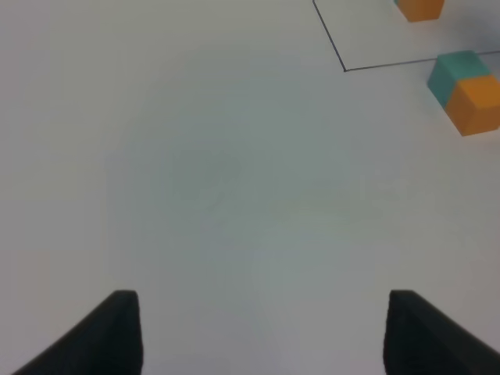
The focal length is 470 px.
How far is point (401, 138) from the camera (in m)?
0.477
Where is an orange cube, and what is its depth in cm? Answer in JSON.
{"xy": [473, 107], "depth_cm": 45.8}
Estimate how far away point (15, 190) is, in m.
0.427
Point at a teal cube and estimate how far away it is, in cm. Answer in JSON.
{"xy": [455, 66], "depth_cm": 48.9}
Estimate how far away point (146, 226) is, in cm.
40.6
